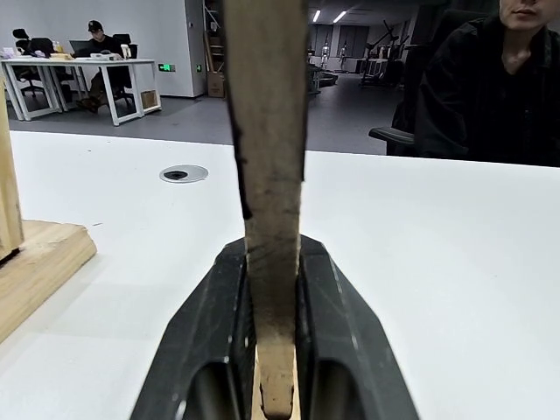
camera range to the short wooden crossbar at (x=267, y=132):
5.1 cm
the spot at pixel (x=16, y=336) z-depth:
12.8 cm
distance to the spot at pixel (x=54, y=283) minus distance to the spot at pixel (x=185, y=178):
-13.2 cm
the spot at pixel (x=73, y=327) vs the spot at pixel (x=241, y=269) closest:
the spot at pixel (x=241, y=269)
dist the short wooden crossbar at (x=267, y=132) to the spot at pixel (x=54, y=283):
16.9 cm
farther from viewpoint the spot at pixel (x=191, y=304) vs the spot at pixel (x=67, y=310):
the spot at pixel (x=67, y=310)
